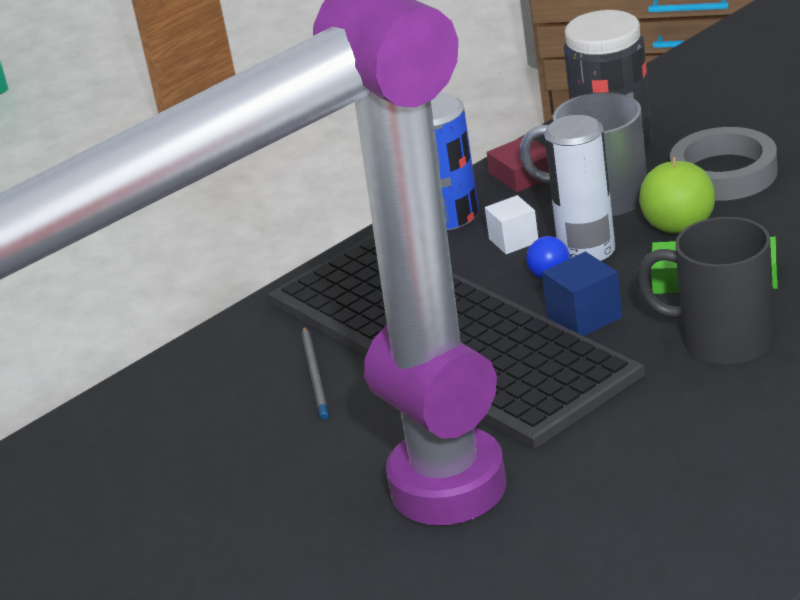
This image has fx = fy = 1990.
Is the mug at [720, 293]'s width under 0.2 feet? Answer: no
